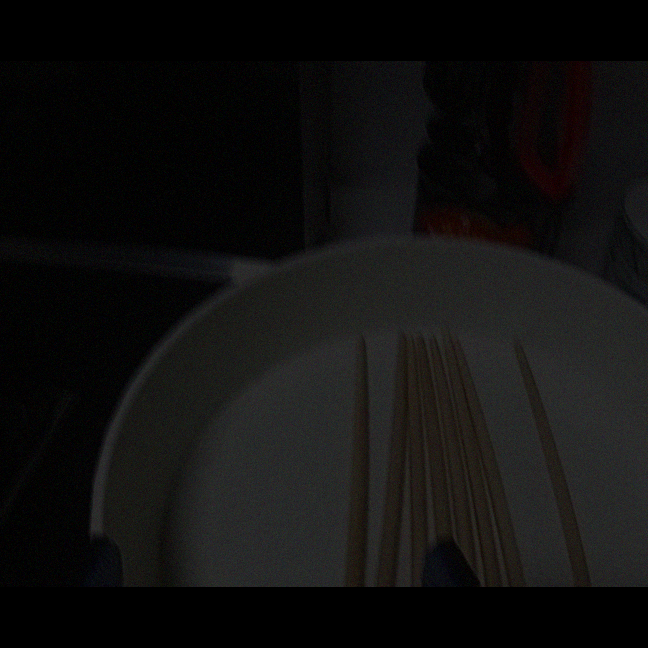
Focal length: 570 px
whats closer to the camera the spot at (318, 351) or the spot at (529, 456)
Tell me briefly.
The closer one is the spot at (529, 456).
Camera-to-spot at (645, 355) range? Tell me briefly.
Roughly 27.0 centimetres from the viewpoint.
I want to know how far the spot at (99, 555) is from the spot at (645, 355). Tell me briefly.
They're about 27.9 centimetres apart.
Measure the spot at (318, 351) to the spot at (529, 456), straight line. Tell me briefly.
It comes to 12.7 centimetres.
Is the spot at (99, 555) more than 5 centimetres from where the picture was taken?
yes
